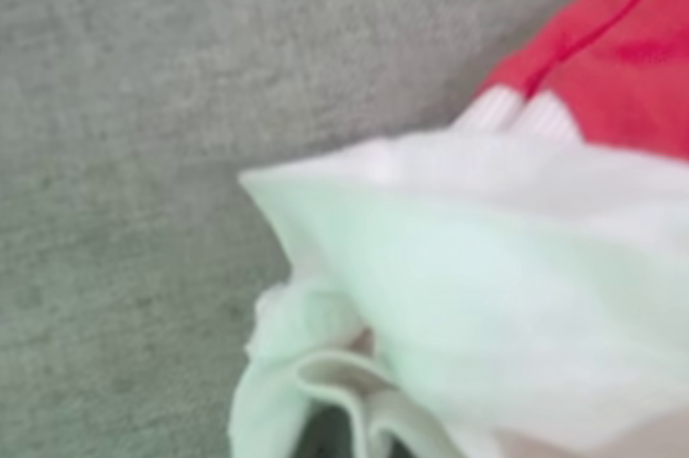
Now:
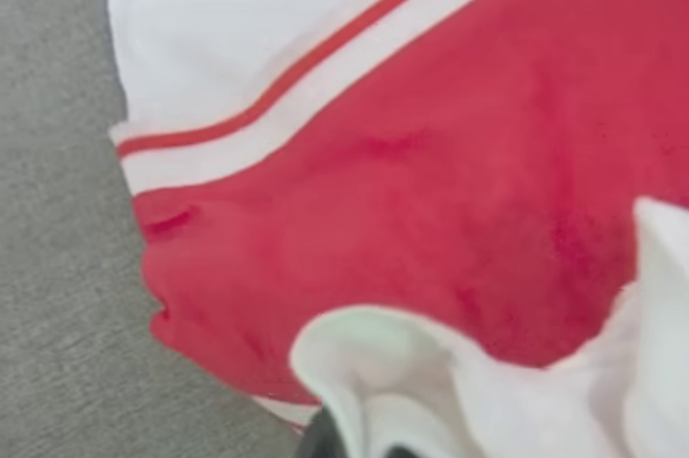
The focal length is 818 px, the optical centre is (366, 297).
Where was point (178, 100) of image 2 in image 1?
out of view
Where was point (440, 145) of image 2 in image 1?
out of view
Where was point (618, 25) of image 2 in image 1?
out of view
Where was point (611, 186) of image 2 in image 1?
out of view
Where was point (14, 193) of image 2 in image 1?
out of view
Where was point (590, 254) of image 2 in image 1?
out of view
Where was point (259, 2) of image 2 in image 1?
out of view
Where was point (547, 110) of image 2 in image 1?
out of view
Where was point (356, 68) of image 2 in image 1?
out of view
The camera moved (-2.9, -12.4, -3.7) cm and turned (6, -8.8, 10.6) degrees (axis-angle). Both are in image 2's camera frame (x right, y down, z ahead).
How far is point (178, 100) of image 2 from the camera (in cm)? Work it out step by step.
Match in image 1: out of view, so can't triangulate
Depth by eye ≈ 19.9 cm
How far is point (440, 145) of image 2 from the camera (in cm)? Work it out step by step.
Match in image 1: out of view, so can't triangulate
Depth by eye ≈ 17.7 cm
